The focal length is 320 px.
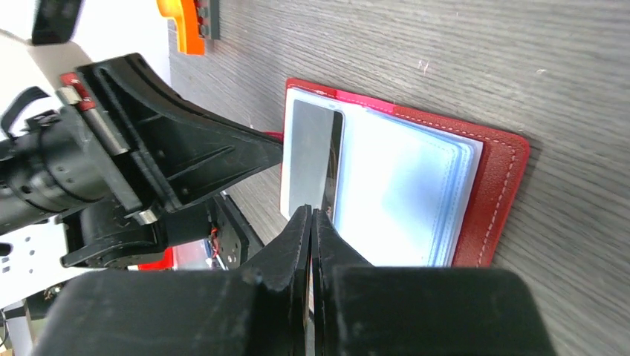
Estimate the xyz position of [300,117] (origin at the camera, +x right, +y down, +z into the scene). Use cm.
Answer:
(-1.0, -3.9, 20.4)

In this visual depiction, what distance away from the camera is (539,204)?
0.348 feet

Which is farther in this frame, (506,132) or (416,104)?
(416,104)

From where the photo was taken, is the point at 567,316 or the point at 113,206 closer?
the point at 567,316

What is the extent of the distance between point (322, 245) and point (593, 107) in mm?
88

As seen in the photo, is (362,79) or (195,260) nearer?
(362,79)

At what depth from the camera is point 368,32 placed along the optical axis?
0.513 feet

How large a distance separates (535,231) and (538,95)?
0.149 ft

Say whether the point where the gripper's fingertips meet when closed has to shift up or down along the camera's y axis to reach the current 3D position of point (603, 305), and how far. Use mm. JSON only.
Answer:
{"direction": "down", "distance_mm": 21}

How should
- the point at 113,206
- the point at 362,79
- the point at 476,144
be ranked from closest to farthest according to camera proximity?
the point at 476,144 → the point at 362,79 → the point at 113,206

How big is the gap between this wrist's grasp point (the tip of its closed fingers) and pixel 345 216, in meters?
0.04

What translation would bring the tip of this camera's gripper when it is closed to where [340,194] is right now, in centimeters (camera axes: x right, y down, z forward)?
(1.6, -0.8, 3.2)

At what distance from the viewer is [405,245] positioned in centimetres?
14.8

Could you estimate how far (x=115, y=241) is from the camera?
1.010 feet

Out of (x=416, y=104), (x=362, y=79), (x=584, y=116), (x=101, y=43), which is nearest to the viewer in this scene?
(x=584, y=116)

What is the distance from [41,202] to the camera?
0.20 meters

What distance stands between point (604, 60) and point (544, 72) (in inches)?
0.55

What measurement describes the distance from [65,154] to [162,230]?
7.13 inches

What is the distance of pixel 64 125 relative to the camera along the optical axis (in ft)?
0.64

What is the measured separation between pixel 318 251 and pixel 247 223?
0.26m

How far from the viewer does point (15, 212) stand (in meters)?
0.20

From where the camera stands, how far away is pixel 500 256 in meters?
0.12

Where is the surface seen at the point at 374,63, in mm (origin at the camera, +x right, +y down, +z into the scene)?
(28, -57, 157)

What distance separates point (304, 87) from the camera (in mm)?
204

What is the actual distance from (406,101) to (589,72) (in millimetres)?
66

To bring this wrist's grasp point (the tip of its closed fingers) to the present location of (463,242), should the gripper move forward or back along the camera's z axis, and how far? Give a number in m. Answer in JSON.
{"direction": "back", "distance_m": 0.023}

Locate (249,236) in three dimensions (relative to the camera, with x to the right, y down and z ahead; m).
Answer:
(-0.070, 0.059, 0.333)
